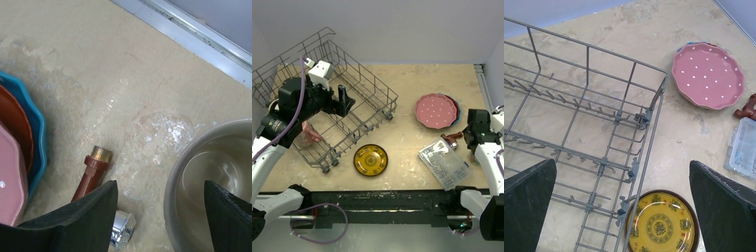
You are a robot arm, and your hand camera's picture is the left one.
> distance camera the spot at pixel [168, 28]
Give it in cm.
Roughly 28.3 cm.
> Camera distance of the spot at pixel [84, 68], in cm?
Looks like 28.4 cm.
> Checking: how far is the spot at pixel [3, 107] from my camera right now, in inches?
10.8 in.
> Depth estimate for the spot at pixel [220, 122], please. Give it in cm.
Approximately 24.6 cm.
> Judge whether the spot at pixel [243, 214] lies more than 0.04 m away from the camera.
Yep
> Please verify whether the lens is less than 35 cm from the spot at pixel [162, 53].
Yep
